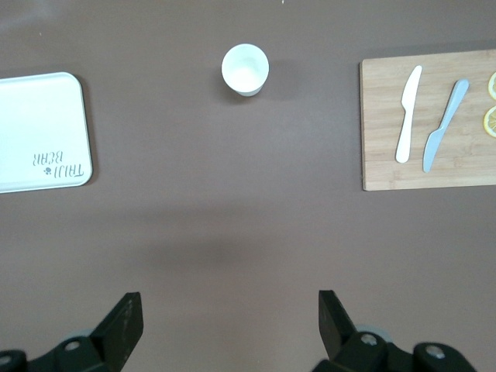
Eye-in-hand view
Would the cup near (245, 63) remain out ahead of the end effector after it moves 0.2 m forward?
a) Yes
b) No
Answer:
a) Yes
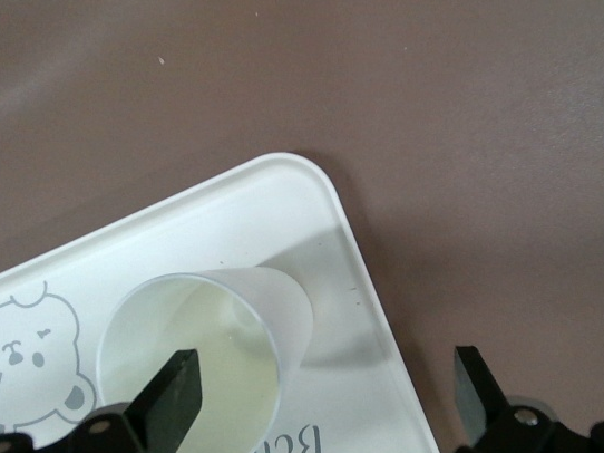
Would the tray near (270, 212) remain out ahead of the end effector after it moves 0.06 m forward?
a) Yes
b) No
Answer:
a) Yes
